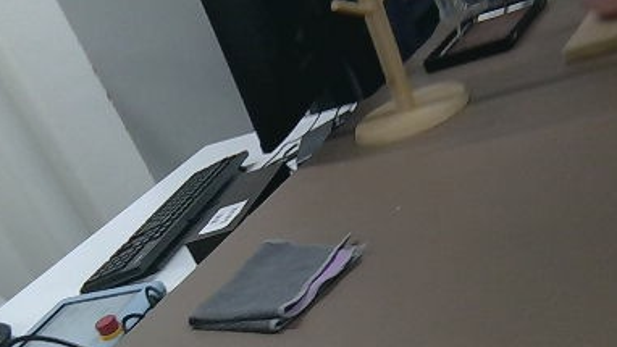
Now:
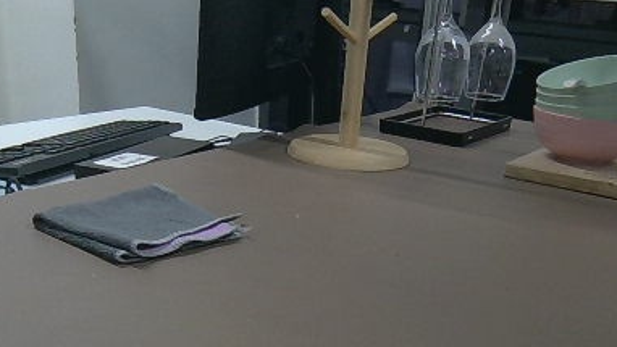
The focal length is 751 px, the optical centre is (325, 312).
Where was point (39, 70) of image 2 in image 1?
[102, 158]
